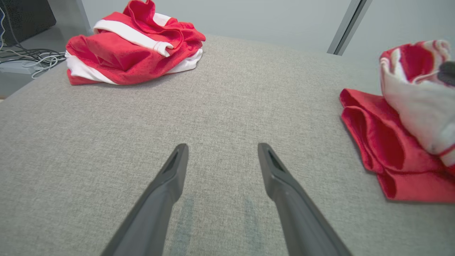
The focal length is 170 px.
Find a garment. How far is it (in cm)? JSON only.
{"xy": [143, 46], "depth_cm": 20.3}
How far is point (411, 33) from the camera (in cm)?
57.2
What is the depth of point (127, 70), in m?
0.20
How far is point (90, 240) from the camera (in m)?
0.12
